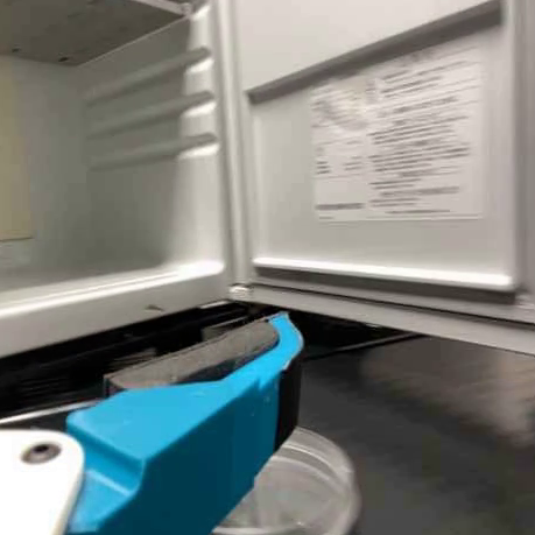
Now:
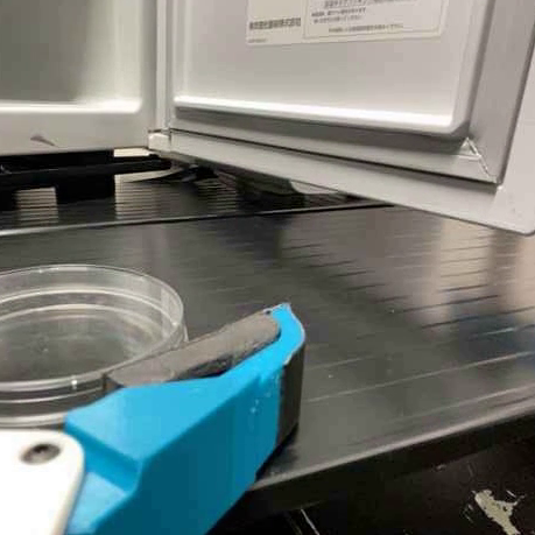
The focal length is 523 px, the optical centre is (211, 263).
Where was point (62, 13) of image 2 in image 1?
[147, 198]
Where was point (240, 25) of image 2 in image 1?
[308, 206]
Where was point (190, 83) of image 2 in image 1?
[266, 248]
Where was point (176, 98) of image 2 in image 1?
[254, 260]
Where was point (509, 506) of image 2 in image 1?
out of view
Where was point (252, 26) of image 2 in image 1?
[319, 207]
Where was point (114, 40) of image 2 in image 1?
[196, 217]
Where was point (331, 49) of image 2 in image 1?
[392, 225]
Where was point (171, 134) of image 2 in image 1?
[252, 288]
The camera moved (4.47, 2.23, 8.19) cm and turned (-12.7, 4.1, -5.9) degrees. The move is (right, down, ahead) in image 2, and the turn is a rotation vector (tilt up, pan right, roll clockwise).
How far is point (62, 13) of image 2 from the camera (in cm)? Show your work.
Match in image 1: (147, 198)
Lens distortion: small
Corrected for the turn = (147, 198) rotated by (12.7, -4.1, 5.9) degrees = (118, 65)
Parallax in x = 118 − 62 = 56 px
Pixels from centre = 118 − 211 = -93 px
Depth = (focal length × move right − pixels from centre × move ahead) / parallax = (523 × 4.47 − (-93) × 8.19) / 56 = (2337.81 − (-761.67)) / 56 = 3099.48 / 56 = 55.3 cm
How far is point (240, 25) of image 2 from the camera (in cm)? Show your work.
Match in image 1: (308, 206)
Lens distortion: small
Corrected for the turn = (308, 206) rotated by (12.7, -4.1, 5.9) degrees = (285, 94)
Parallax in y = 94 − 25 = 69 px
Pixels from centre = 94 − 263 = -169 px
Depth = (focal length × move down − pixels from centre × move ahead) / parallax = (523 × 2.23 − (-169) × 8.19) / 69 = (1166.29 − (-1384.11)) / 69 = 2550.4 / 69 = 37.0 cm
